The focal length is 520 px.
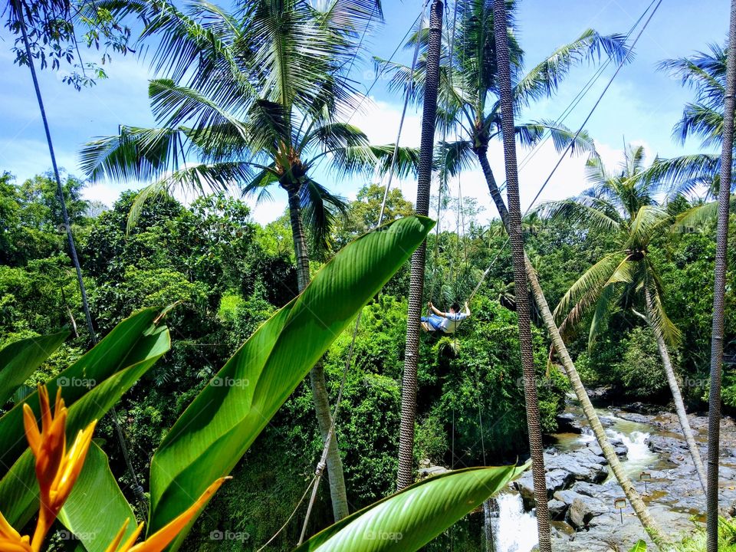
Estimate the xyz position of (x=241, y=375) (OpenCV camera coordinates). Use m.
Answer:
(-0.29, 0.23, 1.18)

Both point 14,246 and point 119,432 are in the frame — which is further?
point 14,246

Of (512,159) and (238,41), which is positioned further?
(238,41)

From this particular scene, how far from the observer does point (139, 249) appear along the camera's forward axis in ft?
39.4

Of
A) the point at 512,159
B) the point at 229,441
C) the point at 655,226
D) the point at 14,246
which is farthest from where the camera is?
the point at 14,246

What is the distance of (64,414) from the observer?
2.60ft

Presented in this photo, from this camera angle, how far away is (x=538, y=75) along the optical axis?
1048 cm

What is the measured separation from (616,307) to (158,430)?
1938cm

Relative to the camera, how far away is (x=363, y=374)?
38.2ft

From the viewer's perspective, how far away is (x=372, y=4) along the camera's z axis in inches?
287

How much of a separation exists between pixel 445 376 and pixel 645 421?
10063 millimetres

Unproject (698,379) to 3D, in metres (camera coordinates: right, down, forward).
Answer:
(12.12, 3.79, 18.95)

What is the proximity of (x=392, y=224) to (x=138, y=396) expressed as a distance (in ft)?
34.3

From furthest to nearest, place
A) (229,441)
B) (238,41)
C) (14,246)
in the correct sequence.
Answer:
1. (14,246)
2. (238,41)
3. (229,441)

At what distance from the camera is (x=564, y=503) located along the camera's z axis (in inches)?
462

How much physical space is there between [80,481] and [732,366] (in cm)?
2143

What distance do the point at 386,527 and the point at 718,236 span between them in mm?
5665

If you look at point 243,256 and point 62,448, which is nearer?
point 62,448

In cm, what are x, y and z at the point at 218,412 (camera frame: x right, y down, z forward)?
(-35, 32, 120)

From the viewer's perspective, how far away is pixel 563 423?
17.7m

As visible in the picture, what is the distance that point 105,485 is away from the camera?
4.70 feet

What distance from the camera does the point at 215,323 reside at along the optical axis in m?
11.0

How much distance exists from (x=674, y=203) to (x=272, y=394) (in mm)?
17568
